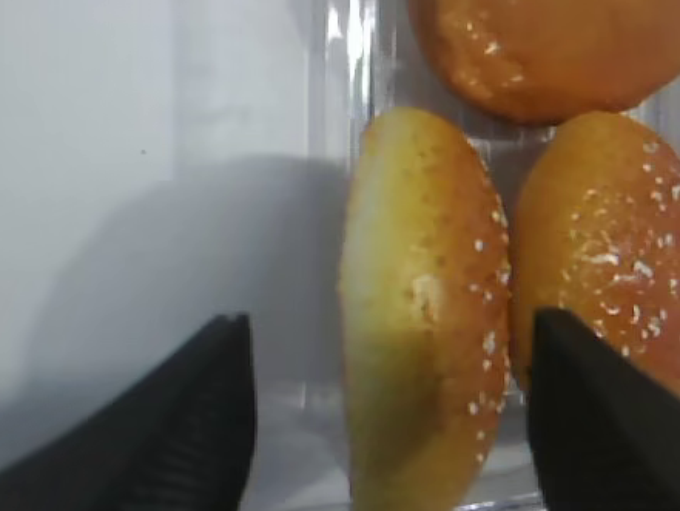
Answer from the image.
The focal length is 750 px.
Query: wrist view, fingers at the bun located at (x=423, y=270), up or down? Answer in a sentence.
Result: For pointing at the bun located at (x=423, y=270), the required shift in the wrist image is up.
Query: How far should you strafe to line up with the bun located at (x=423, y=270) in cm? Answer in a sentence.
Result: The horizontal offset in the image from the tool tip to the bun located at (x=423, y=270) is 0.6 centimetres right.
Query: Is the gripper going to be short of the bun located at (x=423, y=270) even after moving 4 centimetres in the direction it points? Reply YES or NO.
Result: NO
